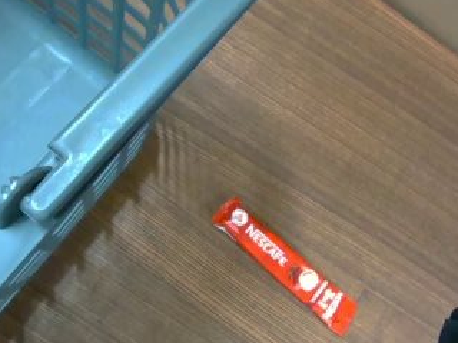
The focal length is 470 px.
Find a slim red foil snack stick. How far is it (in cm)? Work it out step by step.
Pixel: (334, 306)
Edges: (222, 206), (349, 321)
Size in pixels = √((349 − 222)² + (321 − 206)²) = 171 px
Physical size ≈ 15.6 cm
Depth = focal length × physical size ÷ size in pixels = 470 × 15.6 ÷ 171 = 42.9 cm
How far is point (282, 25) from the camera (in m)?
0.497
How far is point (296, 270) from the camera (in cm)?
42.1
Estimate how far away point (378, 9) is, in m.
0.521
